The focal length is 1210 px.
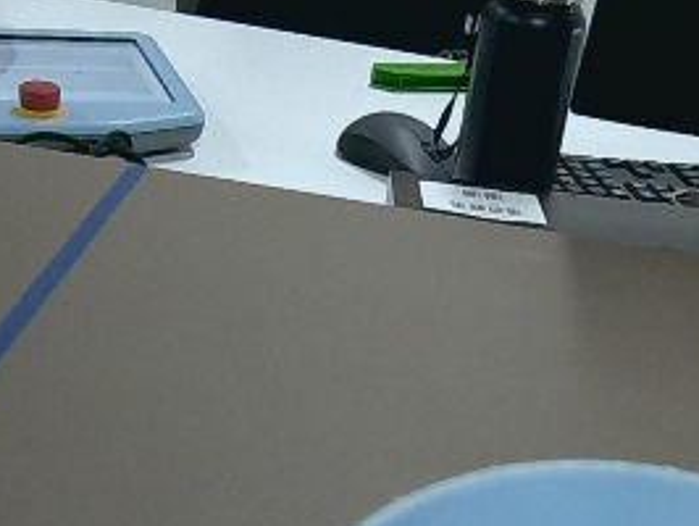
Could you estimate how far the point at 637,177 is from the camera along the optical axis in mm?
1000

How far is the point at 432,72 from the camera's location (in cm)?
120.9

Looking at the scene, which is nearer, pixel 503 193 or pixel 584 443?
pixel 584 443

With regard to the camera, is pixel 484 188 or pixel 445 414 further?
pixel 484 188

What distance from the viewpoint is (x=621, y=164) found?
103.2 centimetres

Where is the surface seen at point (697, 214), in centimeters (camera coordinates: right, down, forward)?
(23.5, -3.3, 80.0)

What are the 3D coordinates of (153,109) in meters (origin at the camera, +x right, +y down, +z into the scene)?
(-0.149, -0.118, 0.956)

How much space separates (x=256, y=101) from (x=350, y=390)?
649 mm

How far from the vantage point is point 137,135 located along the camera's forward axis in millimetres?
925

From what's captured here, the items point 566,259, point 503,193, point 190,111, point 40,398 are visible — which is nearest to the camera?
point 40,398

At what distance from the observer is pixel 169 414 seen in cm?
45.5

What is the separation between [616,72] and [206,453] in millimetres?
411

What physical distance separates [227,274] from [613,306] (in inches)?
7.31

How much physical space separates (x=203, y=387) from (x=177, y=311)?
0.060 meters

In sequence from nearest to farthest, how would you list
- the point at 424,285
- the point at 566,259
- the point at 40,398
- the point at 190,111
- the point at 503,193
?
1. the point at 40,398
2. the point at 424,285
3. the point at 566,259
4. the point at 503,193
5. the point at 190,111

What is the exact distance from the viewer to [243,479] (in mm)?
424

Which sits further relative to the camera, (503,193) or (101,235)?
(503,193)

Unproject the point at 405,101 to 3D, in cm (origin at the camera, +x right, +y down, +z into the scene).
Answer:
(5.5, -15.5, 116.3)

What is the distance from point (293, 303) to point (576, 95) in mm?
288

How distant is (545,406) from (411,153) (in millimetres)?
496

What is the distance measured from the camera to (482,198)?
78.1cm

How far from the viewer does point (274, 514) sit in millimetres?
409

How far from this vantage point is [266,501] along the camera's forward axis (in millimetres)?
415
